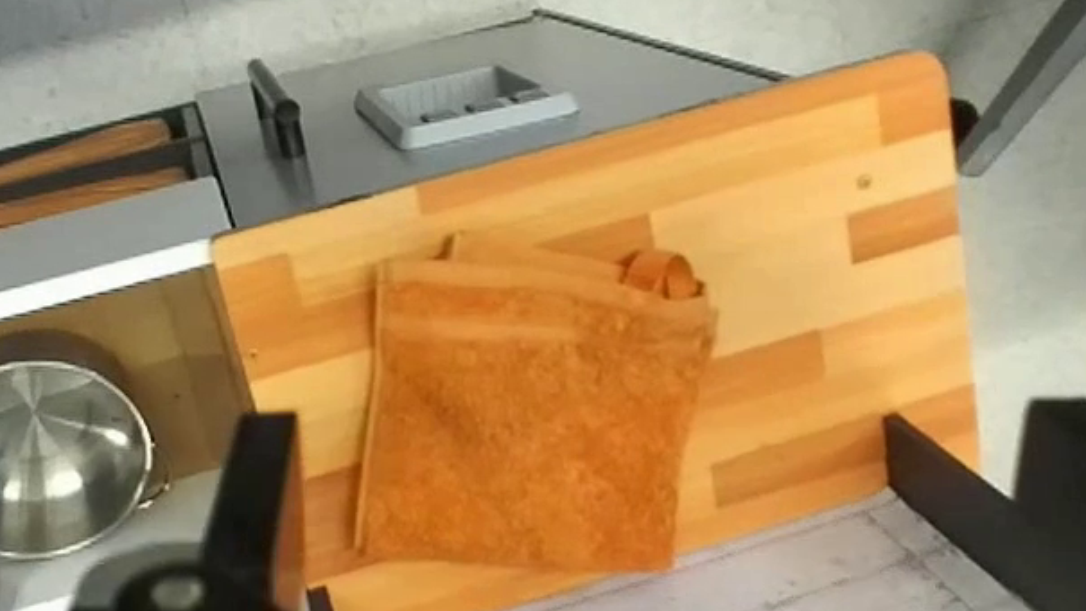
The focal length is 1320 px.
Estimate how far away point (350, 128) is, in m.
0.85
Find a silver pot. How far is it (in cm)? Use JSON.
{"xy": [29, 451], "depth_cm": 72.9}
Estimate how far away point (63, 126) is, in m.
1.18
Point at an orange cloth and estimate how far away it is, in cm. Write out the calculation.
Pixel: (541, 362)
Opposite edges: (372, 392), (692, 421)
Span in pixels = sqrt((692 - 372)**2 + (421 - 392)**2) = 321 px
Physical span ~ 17.4 cm
Distance = focal length * physical span / span in pixels = 1320 * 17.4 / 321 = 71.6 cm
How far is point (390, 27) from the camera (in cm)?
121.4
